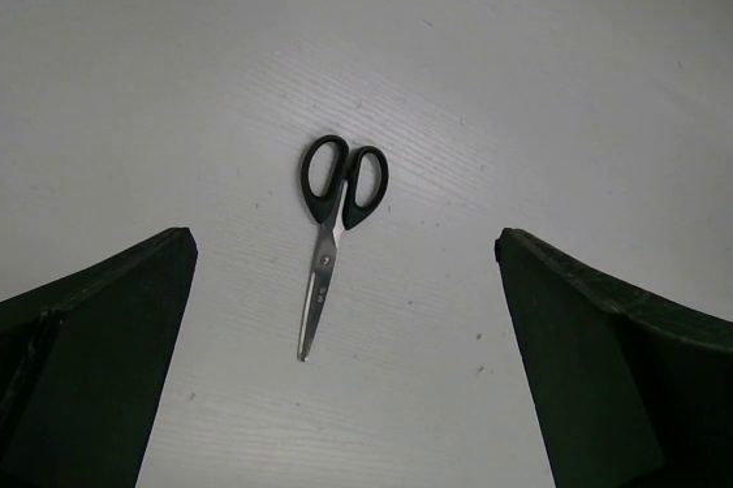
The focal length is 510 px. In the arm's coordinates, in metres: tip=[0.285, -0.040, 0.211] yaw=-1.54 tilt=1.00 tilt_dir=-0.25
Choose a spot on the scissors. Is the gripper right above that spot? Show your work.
Scissors: at (337, 214)
Spot straight below the gripper: (237, 223)
Gap right in the image ≈ 0.069 m
Gap up in the image ≈ 0.006 m
Image right, in the arm's axes = (cos(yaw), sin(yaw)) = (cos(-1.54), sin(-1.54)) = (0.031, -1.000)
Image up, in the arm's axes = (-sin(yaw), cos(yaw)) = (1.000, 0.031)
Move = gap right × image right + gap up × image up = 0.069 × (0.031, -1.000) + 0.006 × (1.000, 0.031) = (0.008, -0.069) m
Goal = tip + move = (0.285, -0.040) + (0.008, -0.069) = (0.293, -0.109) m
Length of the move = √(0.008² + (-0.069)²) = 0.069 m
Lined up (within 0.02 m)? 0.069 ≥ 0.02, so no
